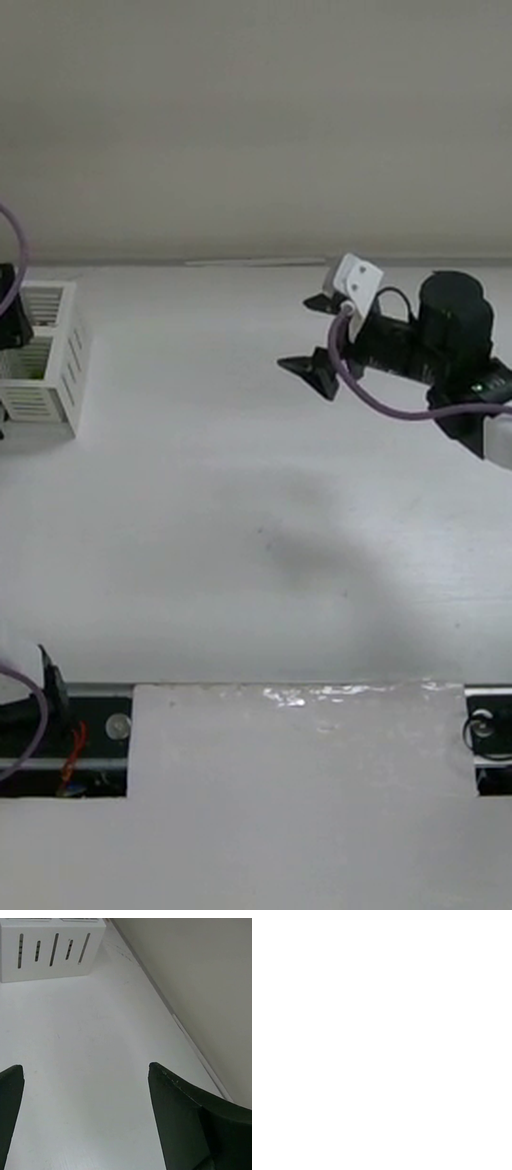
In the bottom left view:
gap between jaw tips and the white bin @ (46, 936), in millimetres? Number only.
351
